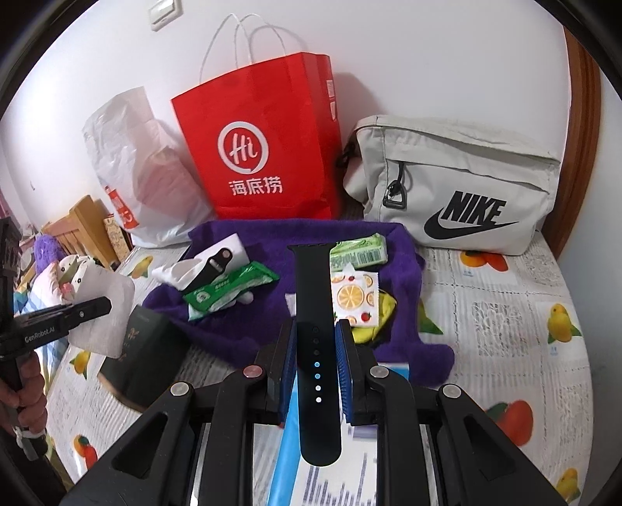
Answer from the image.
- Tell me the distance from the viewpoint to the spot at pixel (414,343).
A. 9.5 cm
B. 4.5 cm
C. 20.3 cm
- C
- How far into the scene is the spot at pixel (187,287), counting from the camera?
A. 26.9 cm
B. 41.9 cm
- A
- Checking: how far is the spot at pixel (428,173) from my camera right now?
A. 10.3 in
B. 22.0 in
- A
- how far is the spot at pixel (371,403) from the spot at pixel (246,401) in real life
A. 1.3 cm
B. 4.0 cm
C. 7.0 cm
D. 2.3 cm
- B
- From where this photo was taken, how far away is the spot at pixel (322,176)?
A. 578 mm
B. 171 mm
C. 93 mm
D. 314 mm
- D
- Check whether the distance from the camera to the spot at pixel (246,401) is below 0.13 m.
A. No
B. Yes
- B
